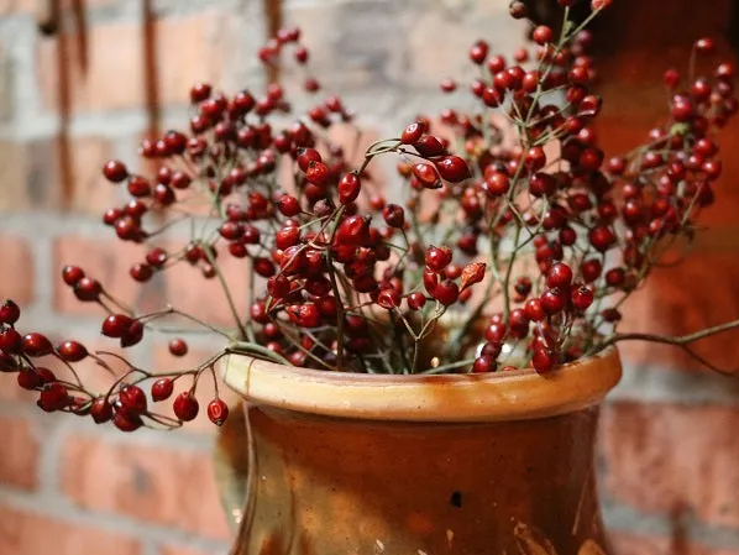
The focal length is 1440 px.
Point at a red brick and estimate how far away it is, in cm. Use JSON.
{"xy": [129, 62], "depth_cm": 155.3}
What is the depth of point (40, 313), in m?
1.670
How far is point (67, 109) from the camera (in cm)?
161.2
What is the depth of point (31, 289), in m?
1.671
